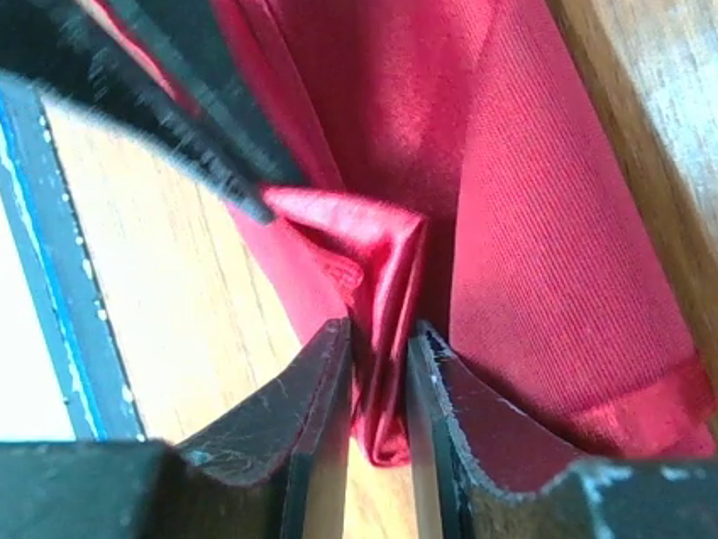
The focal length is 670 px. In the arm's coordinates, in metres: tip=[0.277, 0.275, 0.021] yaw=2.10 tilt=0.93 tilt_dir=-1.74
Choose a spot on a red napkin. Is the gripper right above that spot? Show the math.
Red napkin: pixel (395, 39)
Where the gripper would land: (413, 318)
Gap right in the picture ≈ 0.004 m
Gap up in the picture ≈ 0.062 m
Picture right, in the arm's axes = (cos(yaw), sin(yaw)) = (cos(2.10), sin(2.10)) = (-0.505, 0.863)
Picture up, in the arm's axes = (-sin(yaw), cos(yaw)) = (-0.863, -0.505)
Move = gap right * picture right + gap up * picture up = 0.004 * (-0.505, 0.863) + 0.062 * (-0.863, -0.505) = (-0.056, -0.028) m
Target = tip + move = (0.277, 0.275) + (-0.056, -0.028) = (0.221, 0.247) m
Distance to move = sqrt((-0.056)^2 + (-0.028)^2) = 0.063 m
Lined up (within 0.02 m)? 0.063 >= 0.02, so no
